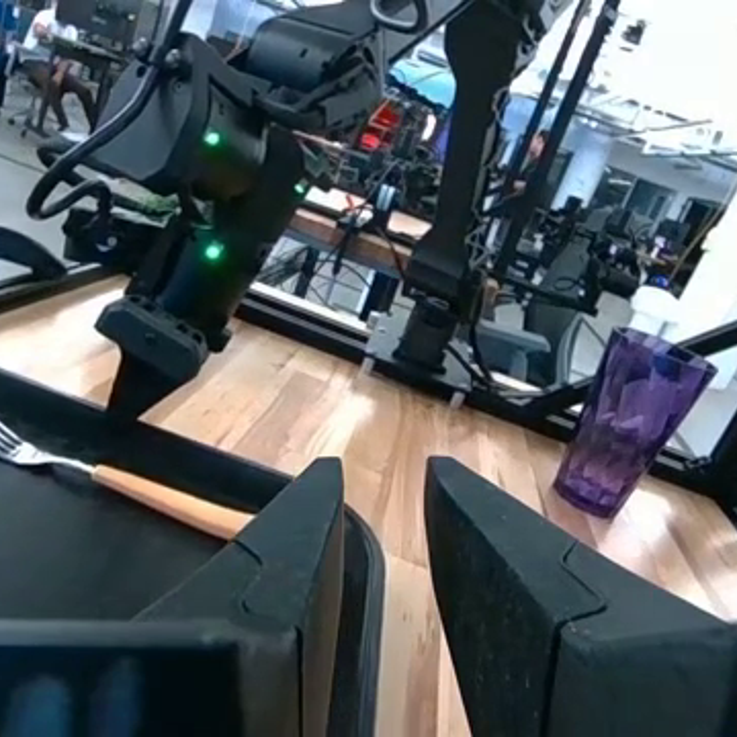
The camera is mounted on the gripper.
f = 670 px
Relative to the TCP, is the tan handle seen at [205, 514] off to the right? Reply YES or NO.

NO

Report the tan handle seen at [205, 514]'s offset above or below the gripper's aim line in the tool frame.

15.4 cm down

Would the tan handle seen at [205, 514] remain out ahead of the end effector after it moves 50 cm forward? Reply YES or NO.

NO

